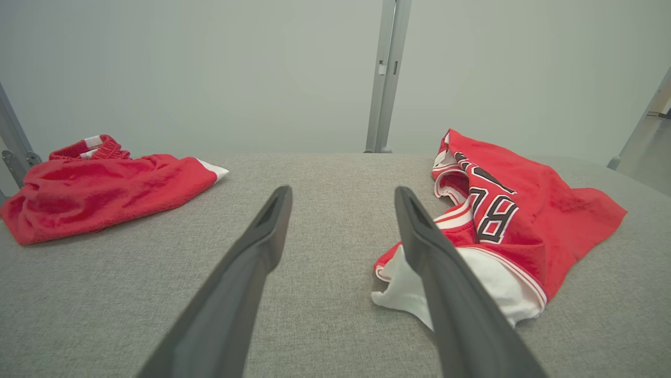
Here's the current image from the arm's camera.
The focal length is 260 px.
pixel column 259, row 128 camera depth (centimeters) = 62.8
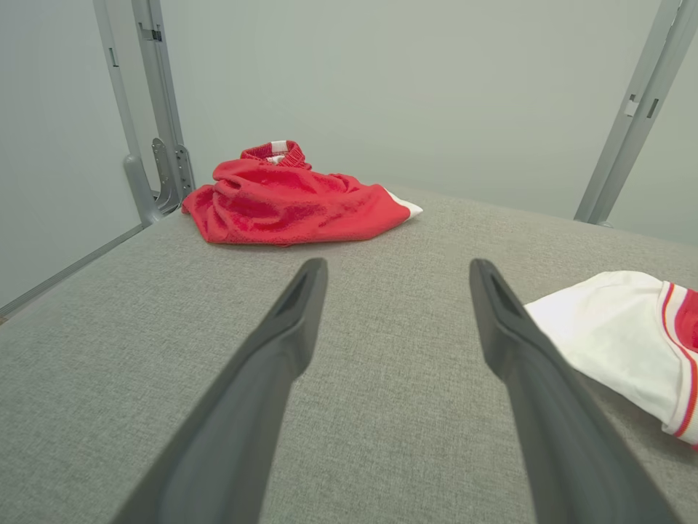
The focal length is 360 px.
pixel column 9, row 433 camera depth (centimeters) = 19.5
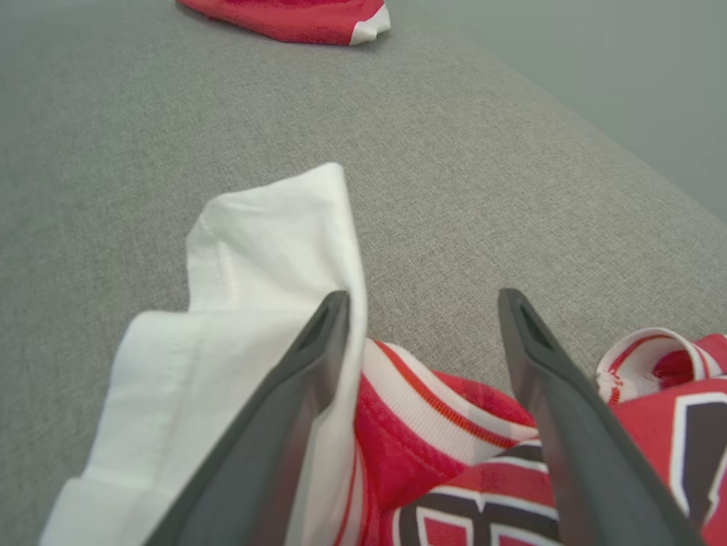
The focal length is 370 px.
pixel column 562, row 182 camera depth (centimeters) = 21.5
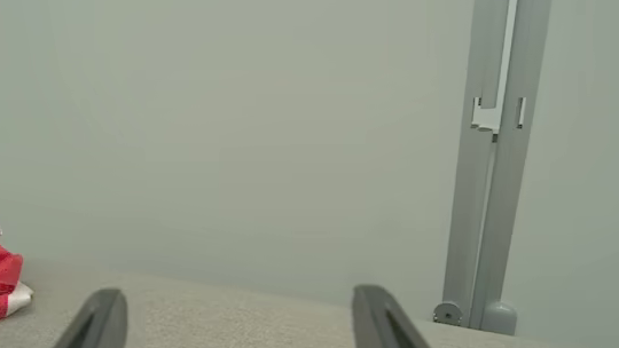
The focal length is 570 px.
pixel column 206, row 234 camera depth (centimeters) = 73.1
